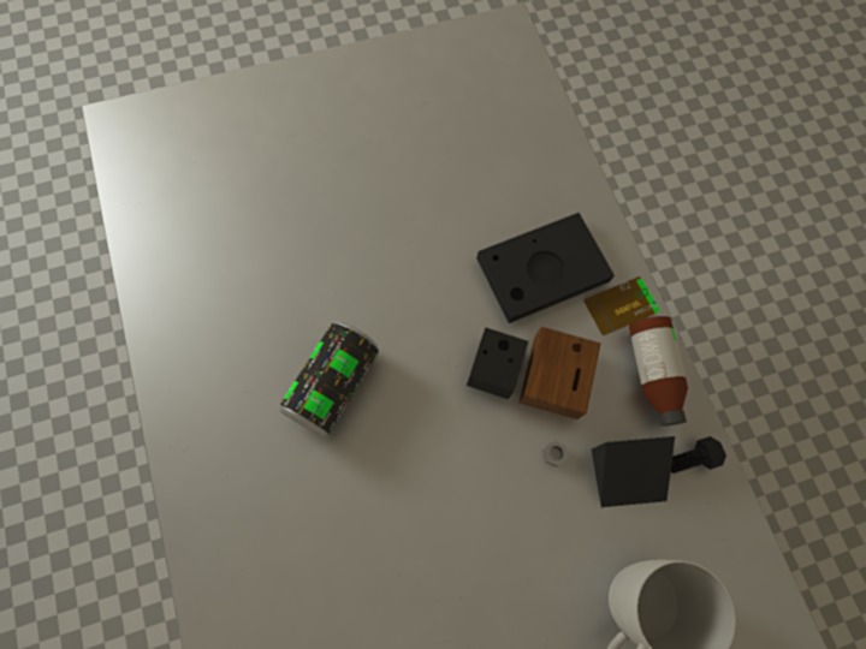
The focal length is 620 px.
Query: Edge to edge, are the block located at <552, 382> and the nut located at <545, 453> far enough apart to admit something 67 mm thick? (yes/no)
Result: No.
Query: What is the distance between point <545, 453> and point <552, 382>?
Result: 84 mm.
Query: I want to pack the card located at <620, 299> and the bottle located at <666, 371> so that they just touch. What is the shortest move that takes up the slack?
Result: 8 mm.
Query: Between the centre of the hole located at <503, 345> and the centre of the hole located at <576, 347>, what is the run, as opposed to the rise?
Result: 87 mm.
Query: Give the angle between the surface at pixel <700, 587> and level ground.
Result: 87°.
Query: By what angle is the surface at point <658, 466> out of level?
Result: 41°.
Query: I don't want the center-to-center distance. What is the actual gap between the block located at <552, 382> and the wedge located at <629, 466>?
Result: 38 mm.
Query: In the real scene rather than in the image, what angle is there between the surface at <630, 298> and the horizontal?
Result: 0°.
